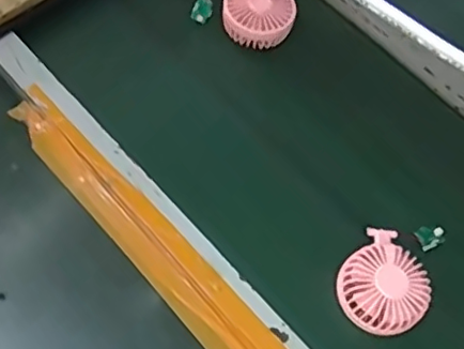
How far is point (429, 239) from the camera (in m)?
0.68
